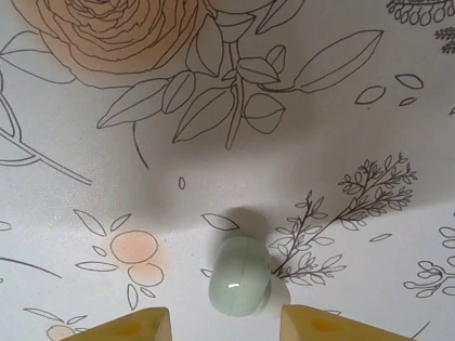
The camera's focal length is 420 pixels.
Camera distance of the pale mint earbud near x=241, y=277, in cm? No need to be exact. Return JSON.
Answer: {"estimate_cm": 10}
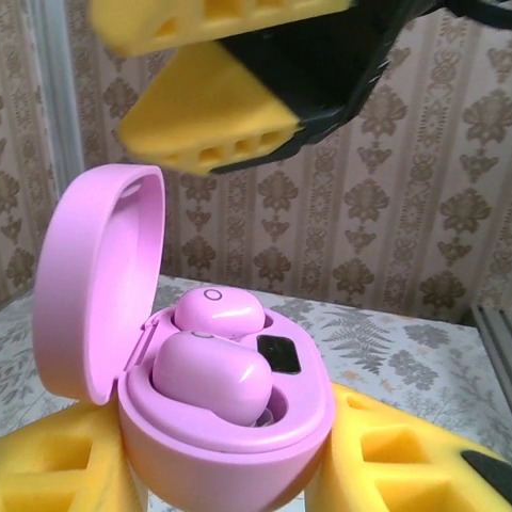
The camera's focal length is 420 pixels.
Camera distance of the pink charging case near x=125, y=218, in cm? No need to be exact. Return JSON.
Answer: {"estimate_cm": 9}
